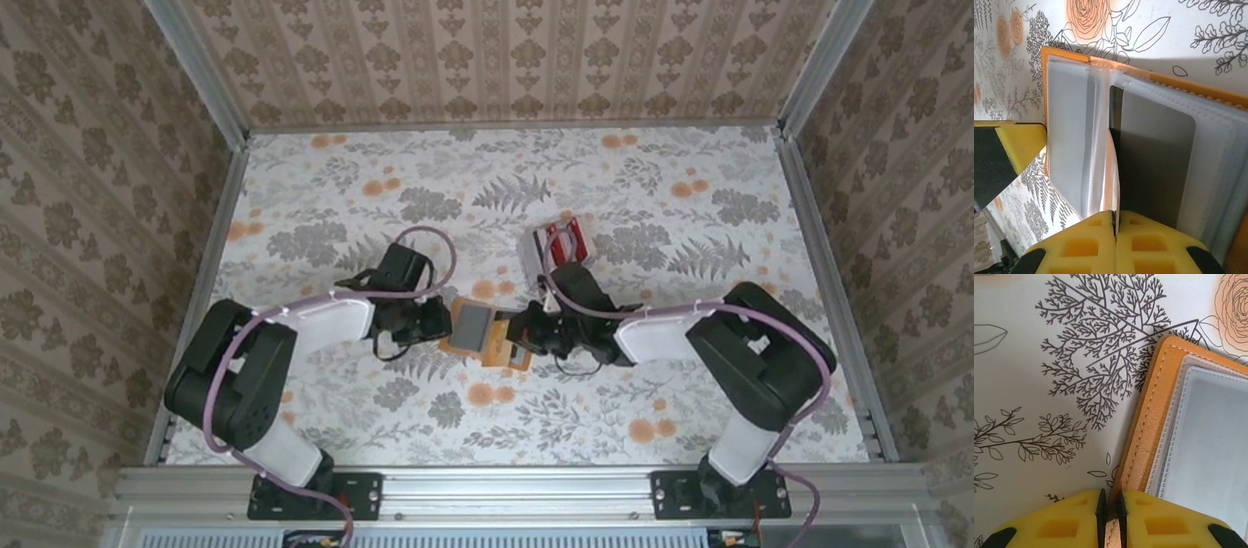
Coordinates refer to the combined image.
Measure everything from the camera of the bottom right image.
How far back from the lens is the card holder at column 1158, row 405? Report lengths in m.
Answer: 0.091 m, roughly.
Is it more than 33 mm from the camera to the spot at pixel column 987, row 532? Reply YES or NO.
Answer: YES
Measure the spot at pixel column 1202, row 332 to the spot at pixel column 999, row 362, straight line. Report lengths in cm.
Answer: Just about 7.8 cm.
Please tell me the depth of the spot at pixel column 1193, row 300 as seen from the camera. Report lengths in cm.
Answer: It's 9.4 cm away.
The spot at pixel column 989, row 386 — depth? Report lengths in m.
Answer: Around 0.071 m.
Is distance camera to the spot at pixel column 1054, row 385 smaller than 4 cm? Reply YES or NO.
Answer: NO
